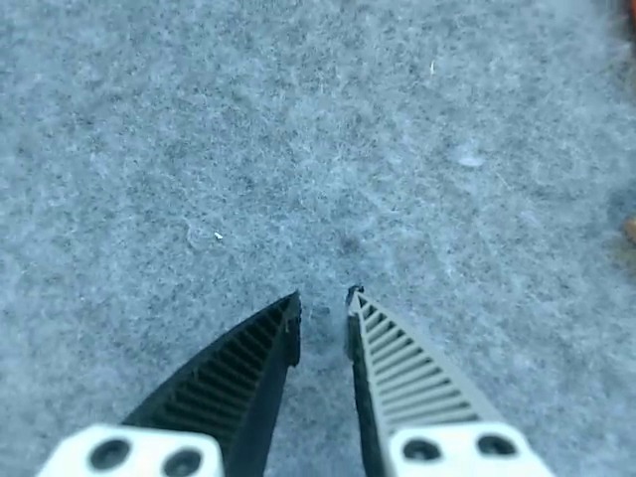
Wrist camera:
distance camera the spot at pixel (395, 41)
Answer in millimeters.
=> 140 mm
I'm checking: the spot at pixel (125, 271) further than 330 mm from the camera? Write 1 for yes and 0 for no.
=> 0
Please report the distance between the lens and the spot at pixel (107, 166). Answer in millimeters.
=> 151 mm
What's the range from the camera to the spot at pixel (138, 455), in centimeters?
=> 7.0 cm
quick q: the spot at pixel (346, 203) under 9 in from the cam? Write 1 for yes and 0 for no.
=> 1
